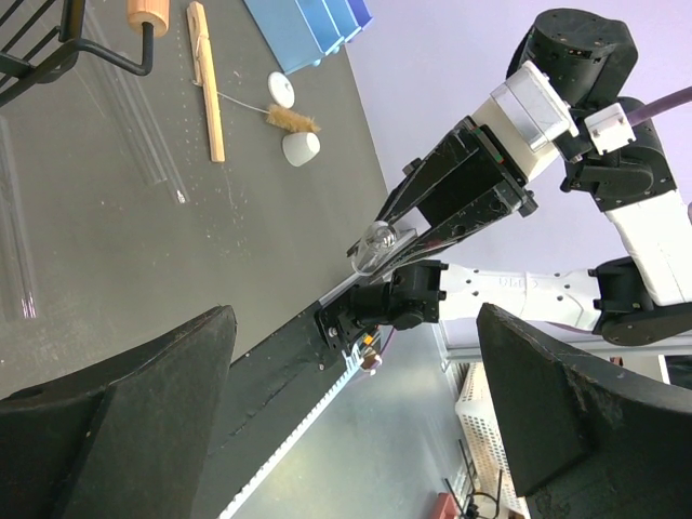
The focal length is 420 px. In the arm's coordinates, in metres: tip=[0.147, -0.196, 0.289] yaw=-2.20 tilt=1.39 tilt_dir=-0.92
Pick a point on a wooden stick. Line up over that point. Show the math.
Wooden stick: pixel (205, 76)
Going straight down, the gripper lands at: (28, 363)
Offset right in the image ≈ 0.086 m
Offset up in the image ≈ 0.316 m
Image right, in the arm's axes = (cos(yaw), sin(yaw)) = (cos(-2.20), sin(-2.20)) = (-0.589, -0.808)
Image up, in the arm's axes = (-sin(yaw), cos(yaw)) = (0.808, -0.589)
Move = offset right * image right + offset up * image up = 0.086 * (-0.589, -0.808) + 0.316 * (0.808, -0.589) = (0.205, -0.256) m
Goal = tip + move = (0.147, -0.196) + (0.205, -0.256) = (0.352, -0.452) m
Distance to move = sqrt(0.205^2 + (-0.256)^2) = 0.328 m
Lined up already (within 0.02 m)? 0.328 >= 0.02, so no
